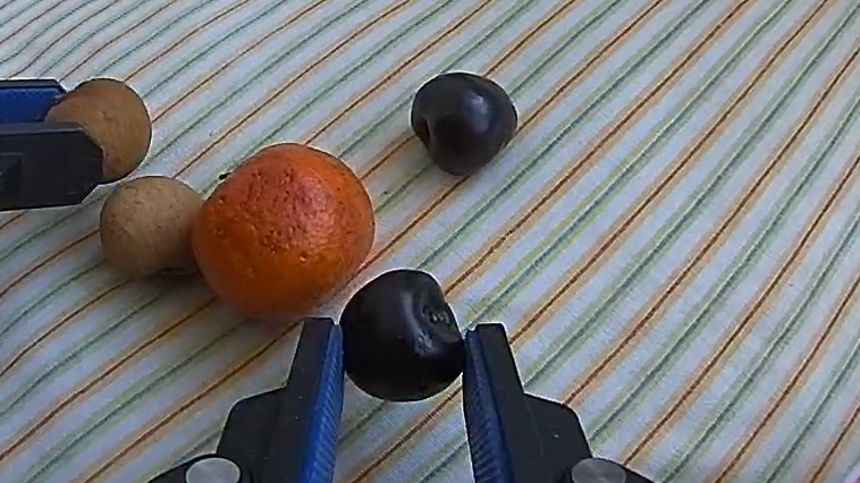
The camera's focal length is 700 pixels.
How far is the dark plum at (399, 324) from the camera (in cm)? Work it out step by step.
Actual span ≈ 2.3 cm
Edges: (395, 270), (407, 401)
Span in the image = √((407 − 395)² + (401 − 270)²) = 132 px
Depth = focal length × actual span / span in the image = 700 × 2.3 / 132 = 12.2 cm
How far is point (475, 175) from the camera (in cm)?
17.0
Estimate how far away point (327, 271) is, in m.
0.14
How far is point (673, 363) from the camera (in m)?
0.14
